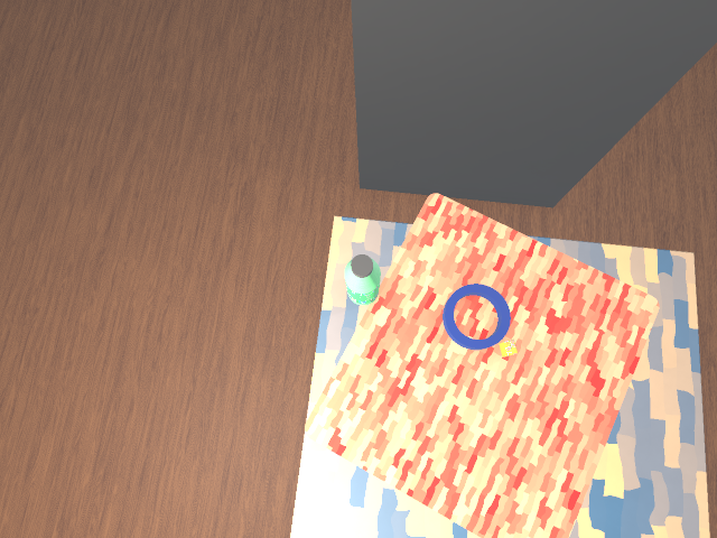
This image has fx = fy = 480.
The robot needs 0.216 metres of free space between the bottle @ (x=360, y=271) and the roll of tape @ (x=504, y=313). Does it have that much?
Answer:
No.
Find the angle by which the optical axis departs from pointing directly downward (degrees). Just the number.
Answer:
14
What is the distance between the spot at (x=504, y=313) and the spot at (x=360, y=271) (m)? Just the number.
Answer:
0.268
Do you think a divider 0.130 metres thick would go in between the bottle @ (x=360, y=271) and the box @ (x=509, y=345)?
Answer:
Yes.
